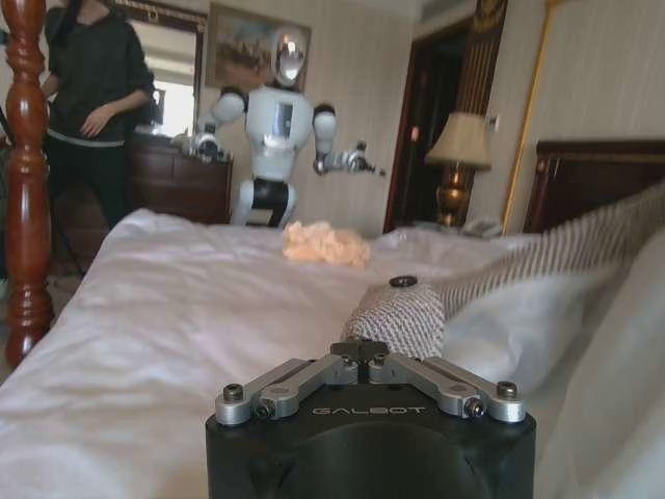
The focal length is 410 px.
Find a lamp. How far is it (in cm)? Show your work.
Location: (460, 146)
Edge pixels: (438, 202), (481, 115)
Size in pixels = sqrt((481 - 438)**2 + (202 - 115)**2) = 97 px
Real size ~ 60.4 cm
Depth = focal length * real size / size in pixels = 410 * 60.4 / 97 = 255.3 cm
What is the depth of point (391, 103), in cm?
382.4
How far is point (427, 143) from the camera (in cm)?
387.8
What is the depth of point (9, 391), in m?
0.463
